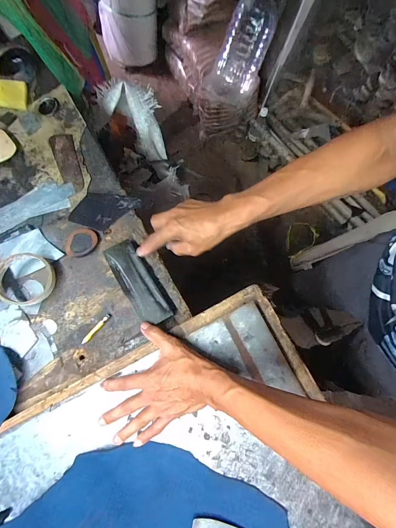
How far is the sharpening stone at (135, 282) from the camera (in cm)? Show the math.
Endpoints: (115, 245), (163, 322)
Actual size ≈ 14.9 cm
Size in the image = √((163 − 115)² + (322 − 245)²) = 91 px
Focal length ≈ 270 px
Distance from the camera = focal length × actual size / size in the image = 270 × 14.9 / 91 = 44.2 cm
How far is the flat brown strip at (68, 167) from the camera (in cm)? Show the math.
Endpoints: (60, 134), (76, 192)
Actual size ≈ 11.8 cm
Size in the image = √((76 − 60)² + (192 − 134)²) = 60 px
Distance from the camera = focal length × actual size / size in the image = 270 × 11.8 / 60 = 53.1 cm
